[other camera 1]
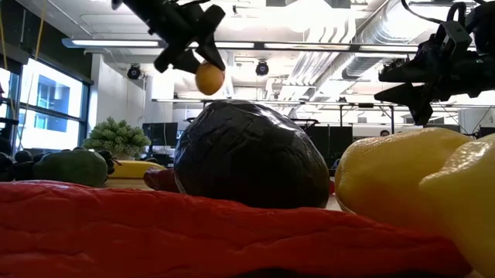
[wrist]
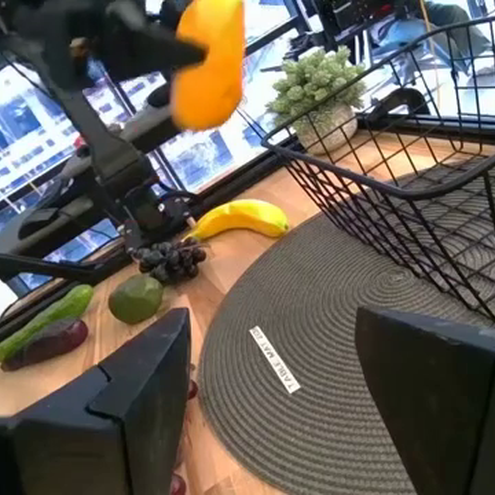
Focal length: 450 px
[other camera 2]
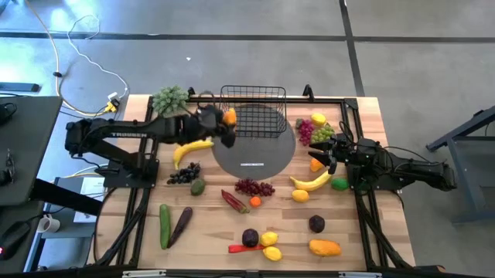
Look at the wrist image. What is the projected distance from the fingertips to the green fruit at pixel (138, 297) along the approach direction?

381 millimeters along the approach axis.

